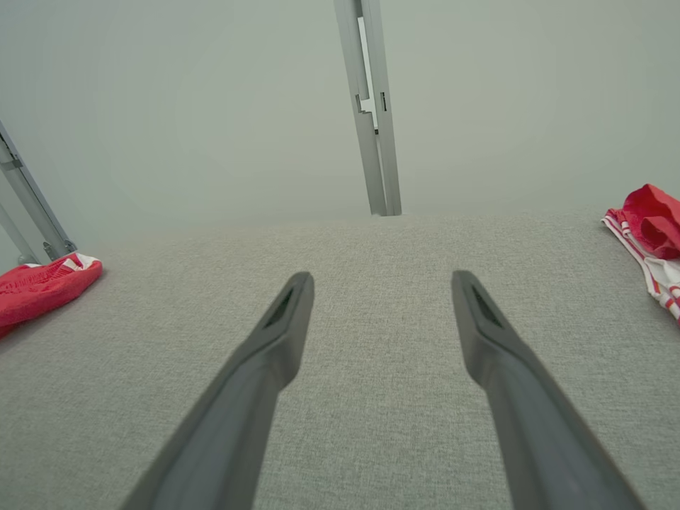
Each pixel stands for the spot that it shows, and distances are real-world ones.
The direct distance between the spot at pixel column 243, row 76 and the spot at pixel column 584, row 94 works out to 0.678 meters.
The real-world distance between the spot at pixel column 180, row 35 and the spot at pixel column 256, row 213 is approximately 0.418 meters.
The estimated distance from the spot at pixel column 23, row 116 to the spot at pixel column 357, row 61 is 0.936 meters.
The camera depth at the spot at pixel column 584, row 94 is 0.592 meters.
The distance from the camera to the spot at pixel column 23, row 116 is 0.976 meters.
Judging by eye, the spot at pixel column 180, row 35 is 0.755 meters from the camera.
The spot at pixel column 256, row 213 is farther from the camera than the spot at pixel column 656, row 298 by 0.696 meters.
